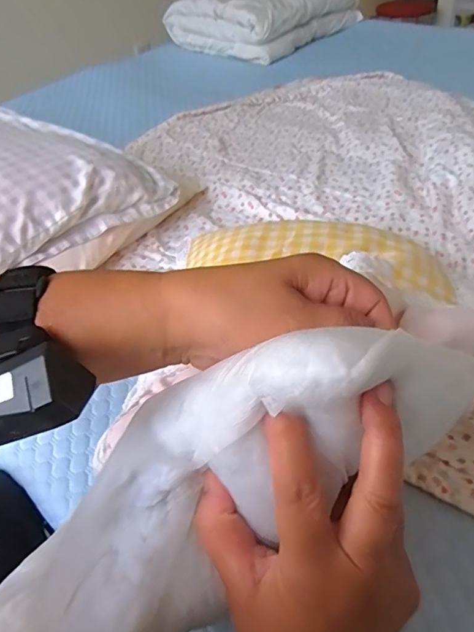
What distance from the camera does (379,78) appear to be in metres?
1.18

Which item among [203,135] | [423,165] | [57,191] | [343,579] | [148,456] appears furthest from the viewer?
[203,135]

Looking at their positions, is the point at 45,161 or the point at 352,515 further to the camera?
the point at 45,161

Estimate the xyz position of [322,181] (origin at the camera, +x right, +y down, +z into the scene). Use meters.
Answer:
(0.150, -0.235, 0.824)

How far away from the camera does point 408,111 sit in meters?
1.02

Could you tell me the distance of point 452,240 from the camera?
67.4 cm

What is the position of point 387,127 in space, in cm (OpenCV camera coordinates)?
(31.2, -39.0, 97.2)

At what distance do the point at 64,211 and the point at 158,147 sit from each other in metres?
0.43

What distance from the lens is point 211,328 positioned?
0.743ft

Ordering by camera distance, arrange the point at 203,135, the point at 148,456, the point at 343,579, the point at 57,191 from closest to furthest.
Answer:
the point at 343,579, the point at 148,456, the point at 57,191, the point at 203,135

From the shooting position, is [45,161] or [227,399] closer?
[227,399]

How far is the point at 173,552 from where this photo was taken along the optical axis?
232mm

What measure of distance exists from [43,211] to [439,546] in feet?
1.88

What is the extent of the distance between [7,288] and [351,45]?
1.70m

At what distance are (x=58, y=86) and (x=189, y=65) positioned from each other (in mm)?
382

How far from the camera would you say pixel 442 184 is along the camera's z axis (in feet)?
2.48

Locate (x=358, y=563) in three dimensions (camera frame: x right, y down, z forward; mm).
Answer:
(52, 106, 195)

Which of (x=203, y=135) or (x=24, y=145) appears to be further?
(x=203, y=135)

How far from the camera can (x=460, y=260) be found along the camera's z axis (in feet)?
2.12

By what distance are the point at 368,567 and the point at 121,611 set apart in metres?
0.12

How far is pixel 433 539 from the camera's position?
0.37 m

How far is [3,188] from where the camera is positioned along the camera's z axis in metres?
0.60

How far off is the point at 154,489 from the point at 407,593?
0.13 meters
